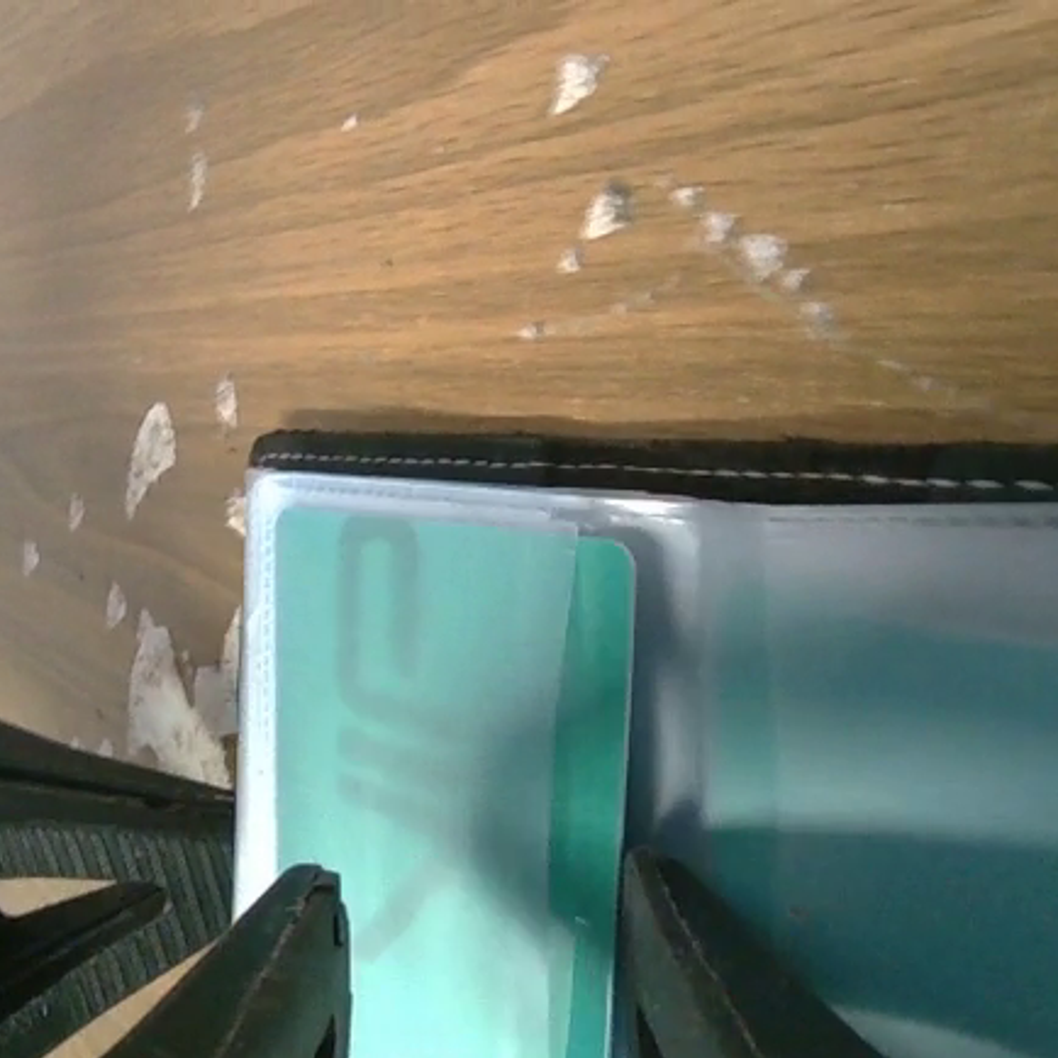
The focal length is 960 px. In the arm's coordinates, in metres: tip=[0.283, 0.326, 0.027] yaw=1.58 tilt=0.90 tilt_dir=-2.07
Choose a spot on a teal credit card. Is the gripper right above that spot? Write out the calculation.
Teal credit card: at (454, 656)
Going straight down, the gripper lands at: (535, 898)
Offset right in the picture ≈ -0.012 m
Offset up in the picture ≈ 0.024 m
Picture right, in the arm's axes = (cos(yaw), sin(yaw)) = (cos(1.58), sin(1.58)) = (-0.009, 1.000)
Picture up, in the arm's axes = (-sin(yaw), cos(yaw)) = (-1.000, -0.009)
Move = offset right * picture right + offset up * picture up = -0.012 * (-0.009, 1.000) + 0.024 * (-1.000, -0.009) = (-0.024, -0.012) m
Goal = tip + move = (0.283, 0.326) + (-0.024, -0.012) = (0.259, 0.314) m
Length of the move = sqrt((-0.024)^2 + (-0.012)^2) = 0.027 m
Lined up (within 0.02 m)? 0.027 >= 0.02, so no
